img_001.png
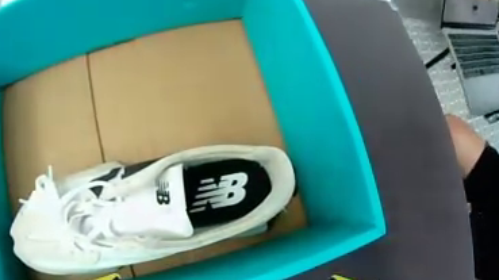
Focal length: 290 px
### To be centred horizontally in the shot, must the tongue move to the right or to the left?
right

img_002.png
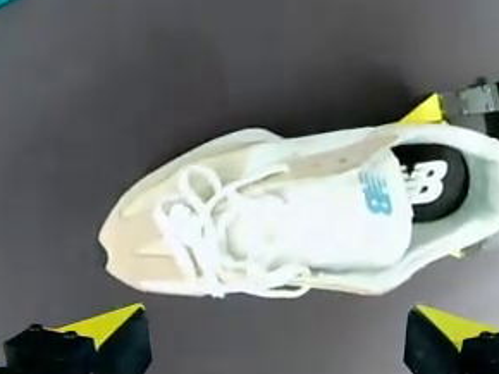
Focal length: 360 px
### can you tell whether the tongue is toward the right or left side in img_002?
right

